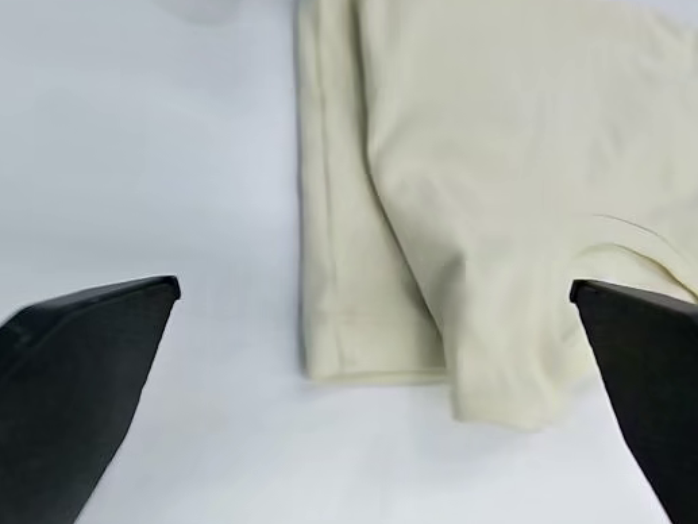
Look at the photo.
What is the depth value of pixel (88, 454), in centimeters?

7.4 centimeters

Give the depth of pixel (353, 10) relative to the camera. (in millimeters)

186 millimeters

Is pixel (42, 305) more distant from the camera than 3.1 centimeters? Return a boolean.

true

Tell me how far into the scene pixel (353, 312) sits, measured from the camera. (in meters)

0.161 meters

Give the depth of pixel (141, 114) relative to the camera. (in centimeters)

15.4 centimeters

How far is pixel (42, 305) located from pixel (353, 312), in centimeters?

10.5 centimeters

